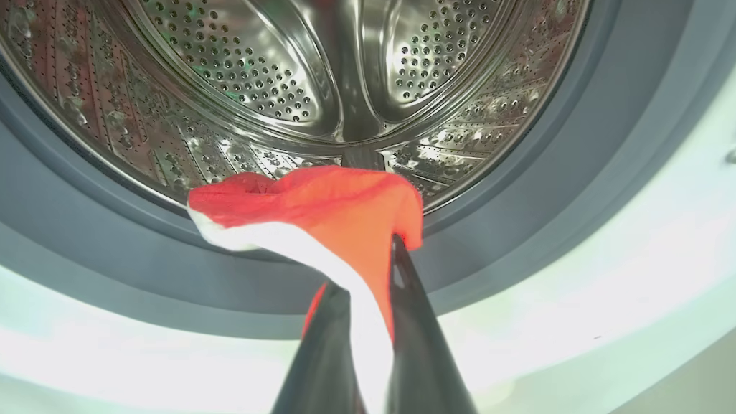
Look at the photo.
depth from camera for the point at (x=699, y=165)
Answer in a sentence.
Its depth is about 15.2 centimeters.
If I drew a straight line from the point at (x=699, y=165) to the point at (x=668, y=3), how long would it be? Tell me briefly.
Roughly 8.2 centimeters in a straight line.
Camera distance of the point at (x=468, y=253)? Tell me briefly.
Estimated at 21.0 centimeters.
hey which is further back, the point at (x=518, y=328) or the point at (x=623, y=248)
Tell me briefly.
the point at (x=518, y=328)
